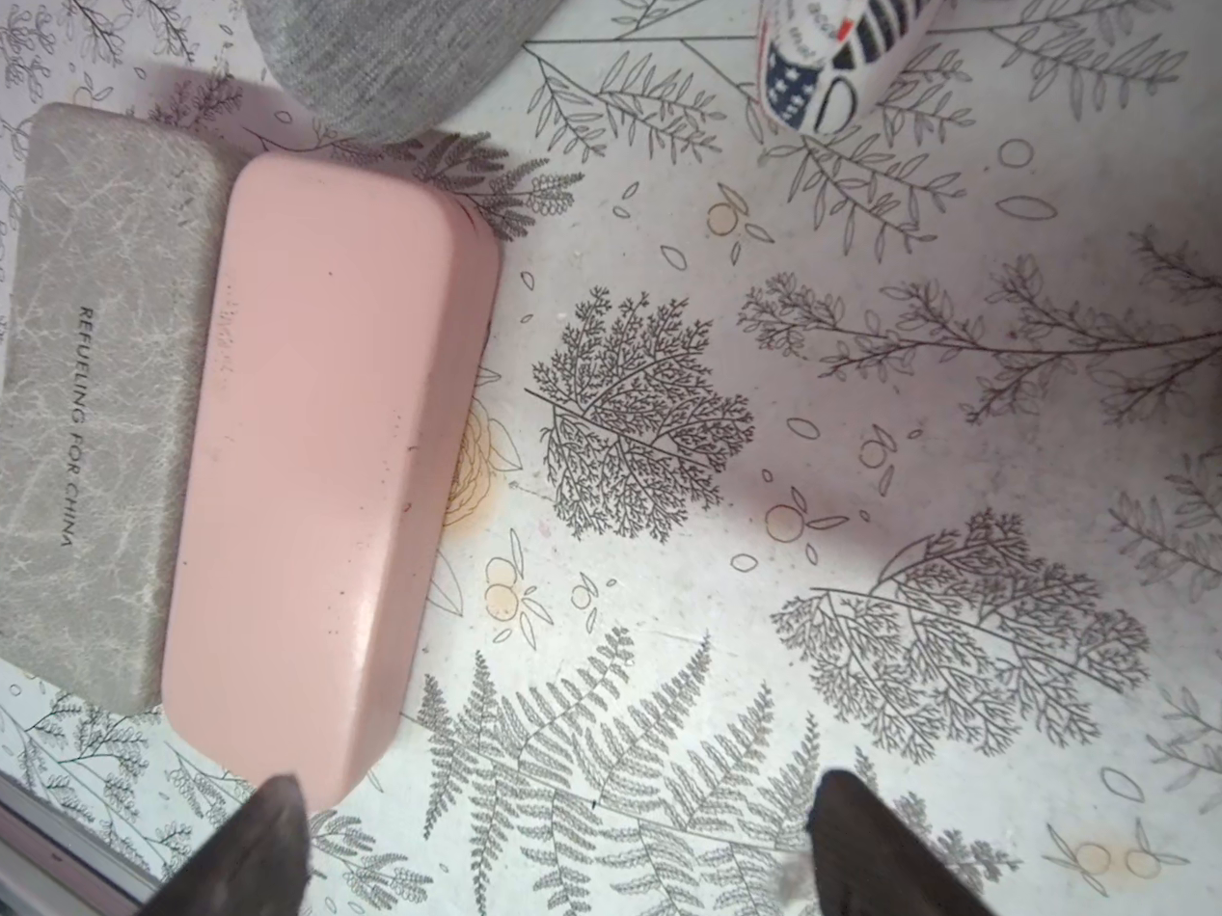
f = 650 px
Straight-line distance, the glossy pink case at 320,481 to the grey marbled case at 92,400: 3 in.
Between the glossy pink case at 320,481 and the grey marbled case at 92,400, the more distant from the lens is the grey marbled case.
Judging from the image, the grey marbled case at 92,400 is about 7 in long.
